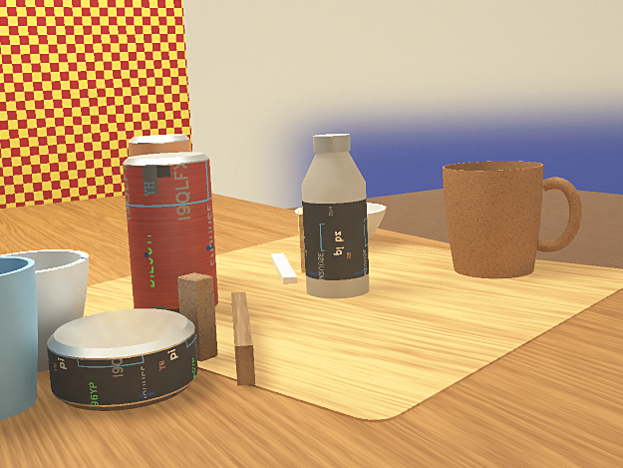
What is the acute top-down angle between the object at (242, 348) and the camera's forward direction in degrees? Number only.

6

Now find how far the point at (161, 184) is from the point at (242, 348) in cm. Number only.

17

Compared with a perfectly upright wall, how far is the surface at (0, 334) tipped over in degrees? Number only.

4

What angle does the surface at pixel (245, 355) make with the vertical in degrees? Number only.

0

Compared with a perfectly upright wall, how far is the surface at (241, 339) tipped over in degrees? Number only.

90

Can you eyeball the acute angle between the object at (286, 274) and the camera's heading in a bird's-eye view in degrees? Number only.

8

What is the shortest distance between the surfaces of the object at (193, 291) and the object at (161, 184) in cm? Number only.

7

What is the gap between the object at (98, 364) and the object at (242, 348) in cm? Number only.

2

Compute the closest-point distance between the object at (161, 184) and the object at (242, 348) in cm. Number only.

3

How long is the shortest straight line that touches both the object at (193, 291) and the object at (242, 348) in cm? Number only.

1

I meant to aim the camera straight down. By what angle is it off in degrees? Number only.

80

